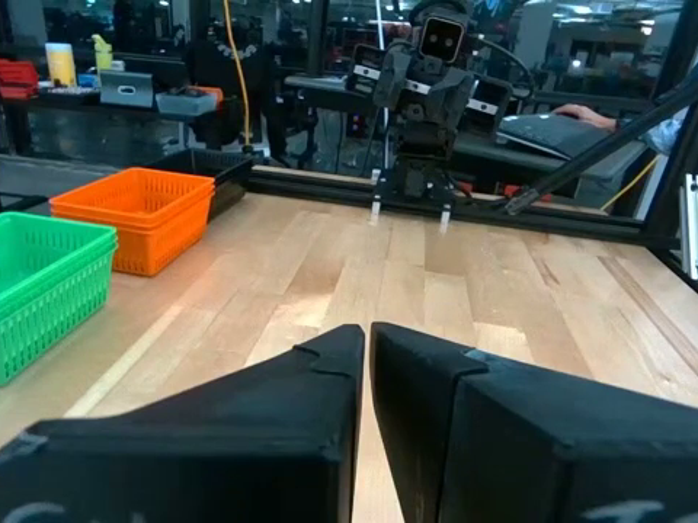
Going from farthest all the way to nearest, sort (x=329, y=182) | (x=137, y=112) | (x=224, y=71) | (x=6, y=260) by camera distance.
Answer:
(x=224, y=71) → (x=137, y=112) → (x=329, y=182) → (x=6, y=260)

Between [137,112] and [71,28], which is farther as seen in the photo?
[71,28]

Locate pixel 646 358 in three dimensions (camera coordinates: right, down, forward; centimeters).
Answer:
(28.4, 9.3, 46.2)

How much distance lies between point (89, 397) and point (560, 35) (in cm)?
333.6

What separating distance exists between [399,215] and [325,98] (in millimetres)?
535

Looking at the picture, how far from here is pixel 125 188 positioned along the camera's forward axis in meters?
0.55

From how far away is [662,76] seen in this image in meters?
2.96

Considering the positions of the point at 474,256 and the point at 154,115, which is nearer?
the point at 474,256

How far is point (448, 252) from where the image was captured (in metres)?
0.65

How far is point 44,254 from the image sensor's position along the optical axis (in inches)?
16.76

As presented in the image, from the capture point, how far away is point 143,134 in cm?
315.7

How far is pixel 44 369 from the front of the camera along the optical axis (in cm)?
33.9

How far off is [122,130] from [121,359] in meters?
3.29

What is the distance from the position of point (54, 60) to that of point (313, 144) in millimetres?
1581

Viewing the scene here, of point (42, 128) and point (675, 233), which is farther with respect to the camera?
point (42, 128)

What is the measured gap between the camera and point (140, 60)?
6.371 ft

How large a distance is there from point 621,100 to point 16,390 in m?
3.51

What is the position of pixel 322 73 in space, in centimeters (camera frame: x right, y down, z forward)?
(-7.5, -51.1, 127.4)

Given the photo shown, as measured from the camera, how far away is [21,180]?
283.0cm

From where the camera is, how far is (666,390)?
1.364 ft

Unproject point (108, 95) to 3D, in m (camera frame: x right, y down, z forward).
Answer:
(-0.954, -0.660, 1.805)

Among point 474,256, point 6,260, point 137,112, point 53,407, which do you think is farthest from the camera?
point 137,112

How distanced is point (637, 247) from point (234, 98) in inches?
81.87
